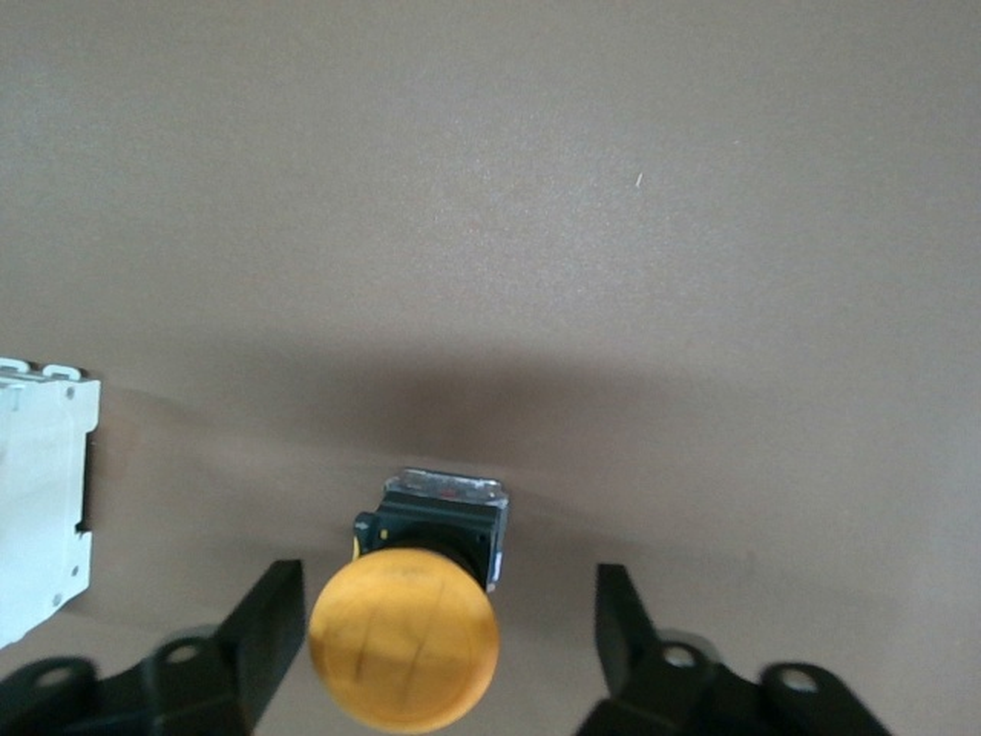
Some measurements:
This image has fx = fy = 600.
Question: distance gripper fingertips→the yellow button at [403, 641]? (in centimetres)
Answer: 4.7

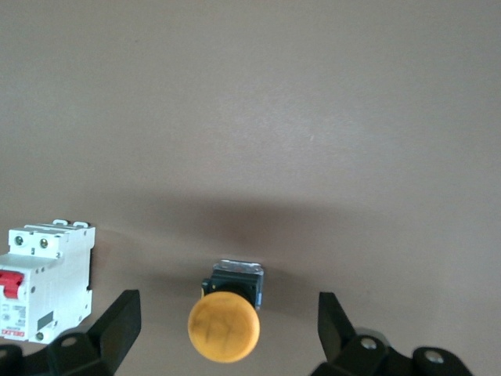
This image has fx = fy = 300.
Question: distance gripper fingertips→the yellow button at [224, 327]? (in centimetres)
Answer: 1.5

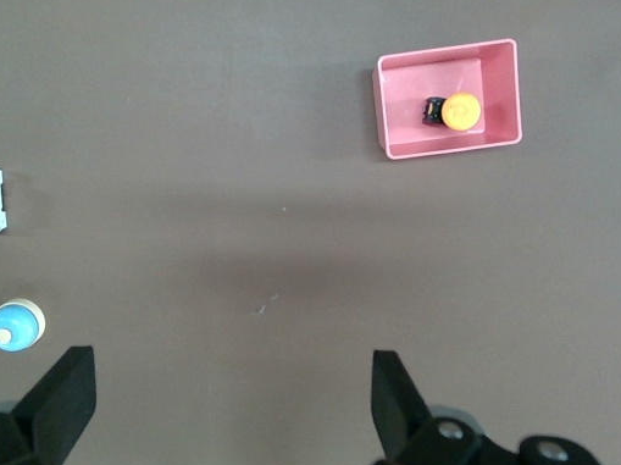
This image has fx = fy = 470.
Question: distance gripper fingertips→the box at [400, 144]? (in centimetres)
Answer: 44.8

